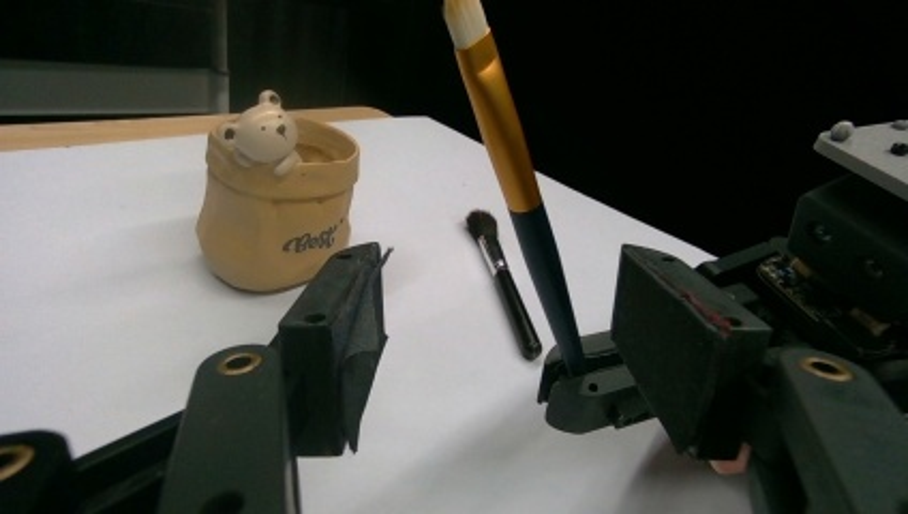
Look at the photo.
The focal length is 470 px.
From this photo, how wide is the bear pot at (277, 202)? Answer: 7.3 cm
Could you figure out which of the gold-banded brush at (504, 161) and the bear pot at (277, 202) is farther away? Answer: The bear pot
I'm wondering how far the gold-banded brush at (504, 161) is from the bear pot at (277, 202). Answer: 17.2 cm
